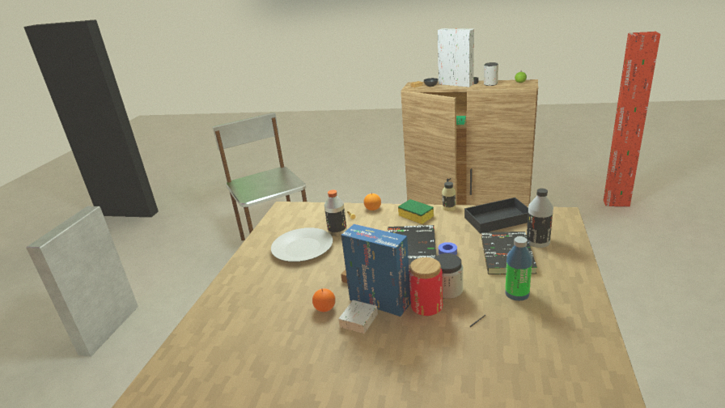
In this picture, how far from the camera is the spot at pixel (500, 239) in m? A rough figure will do.
1.5 meters
What's the distance to the sponge @ (416, 211) from the camera position in m? A rough figure will do.
1.7 meters
Has the jar @ (426, 286) got more than 3 meters of space between it and the camera?
no
